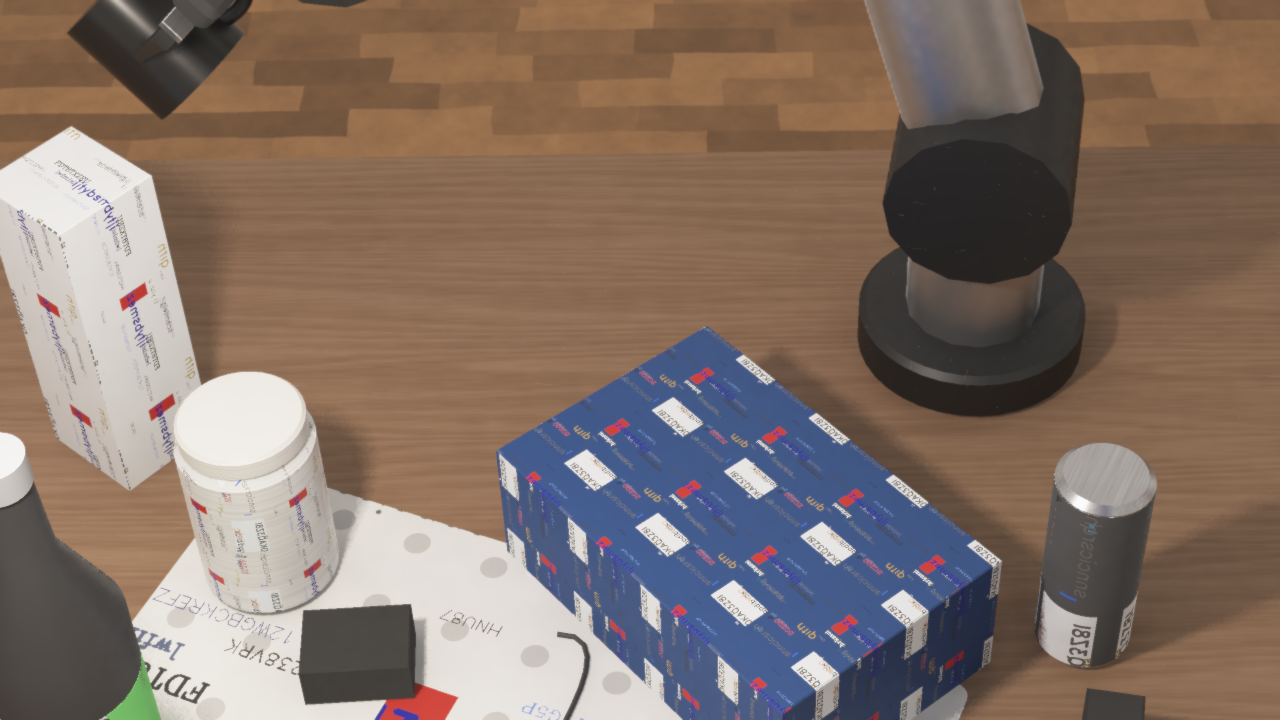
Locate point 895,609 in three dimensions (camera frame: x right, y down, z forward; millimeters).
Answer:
(134, 131, 1199)

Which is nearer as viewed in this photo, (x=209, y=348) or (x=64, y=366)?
(x=64, y=366)

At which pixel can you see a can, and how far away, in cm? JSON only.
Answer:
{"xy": [1094, 553], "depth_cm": 120.7}

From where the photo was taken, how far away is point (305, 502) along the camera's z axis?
1278 mm

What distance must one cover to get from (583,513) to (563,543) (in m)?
0.031

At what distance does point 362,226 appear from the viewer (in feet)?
5.157

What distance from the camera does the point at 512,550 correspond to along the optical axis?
1.346 metres

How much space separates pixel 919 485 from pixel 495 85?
175.7 cm

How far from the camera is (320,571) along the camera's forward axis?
51.99 inches

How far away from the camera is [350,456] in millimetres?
1415

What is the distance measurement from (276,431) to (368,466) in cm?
16.1

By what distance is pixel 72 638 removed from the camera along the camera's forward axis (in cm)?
105.7

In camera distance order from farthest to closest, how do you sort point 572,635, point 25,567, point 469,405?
point 469,405
point 572,635
point 25,567

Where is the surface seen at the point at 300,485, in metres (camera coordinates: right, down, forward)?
(-0.188, 0.070, 1.268)

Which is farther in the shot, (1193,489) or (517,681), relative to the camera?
(1193,489)

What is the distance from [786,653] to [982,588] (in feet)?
0.394

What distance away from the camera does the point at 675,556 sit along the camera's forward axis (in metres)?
1.231

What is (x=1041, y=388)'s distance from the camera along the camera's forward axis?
4.640ft
